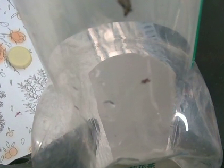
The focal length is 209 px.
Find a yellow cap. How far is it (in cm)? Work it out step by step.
Pixel: (19, 57)
Endpoints: (19, 46), (19, 68)
Apparent size = 68 − 46 = 22 px
Actual size ≈ 3.3 cm
Depth = focal length × actual size ÷ apparent size = 209 × 3.3 ÷ 22 = 31.3 cm
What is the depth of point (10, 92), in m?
0.290
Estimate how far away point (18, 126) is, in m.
0.288
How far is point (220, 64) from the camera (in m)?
0.442
